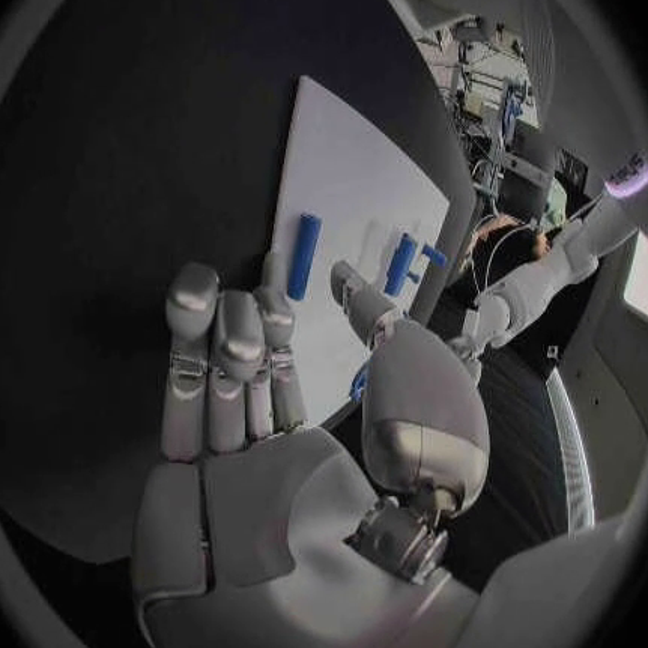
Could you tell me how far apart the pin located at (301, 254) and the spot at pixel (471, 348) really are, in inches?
18.4 inches

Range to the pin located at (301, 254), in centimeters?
13.4 centimeters

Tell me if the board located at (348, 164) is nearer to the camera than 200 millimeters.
yep

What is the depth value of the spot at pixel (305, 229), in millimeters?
129 millimeters

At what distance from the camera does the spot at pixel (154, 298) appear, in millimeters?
91 millimeters

